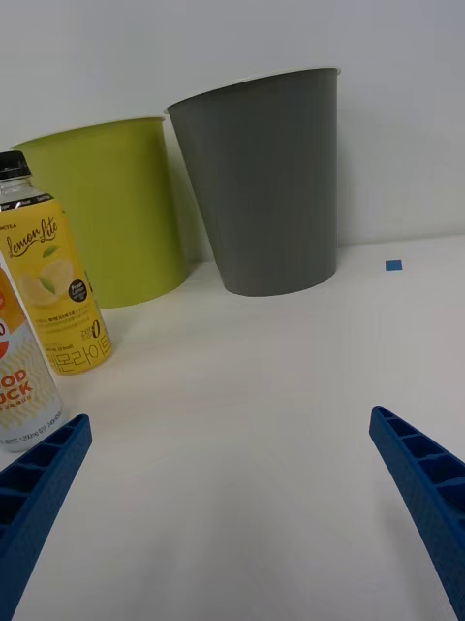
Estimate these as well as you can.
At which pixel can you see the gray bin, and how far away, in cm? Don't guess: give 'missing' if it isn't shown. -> (261, 183), 40.4 cm
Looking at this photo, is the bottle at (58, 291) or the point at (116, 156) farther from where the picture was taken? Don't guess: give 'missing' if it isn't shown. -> The point at (116, 156).
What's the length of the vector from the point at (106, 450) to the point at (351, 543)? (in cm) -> 17.0 cm.
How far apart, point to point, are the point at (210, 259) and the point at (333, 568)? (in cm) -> 54.1 cm.
